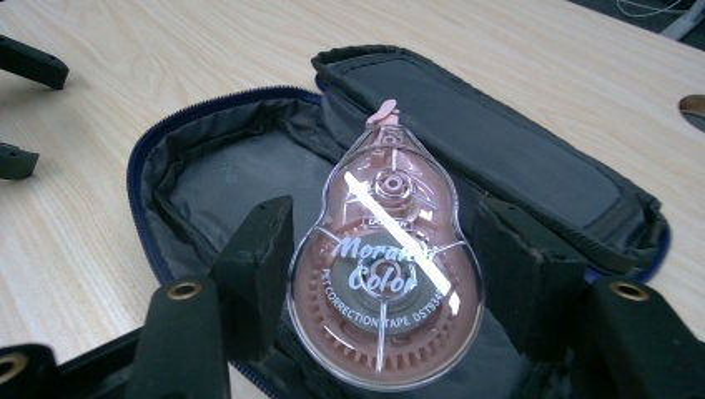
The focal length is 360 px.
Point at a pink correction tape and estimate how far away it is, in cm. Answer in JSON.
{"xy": [384, 286], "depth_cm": 7.7}
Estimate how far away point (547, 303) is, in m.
0.070
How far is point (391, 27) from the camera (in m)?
0.328
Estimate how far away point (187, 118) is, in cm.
20.0
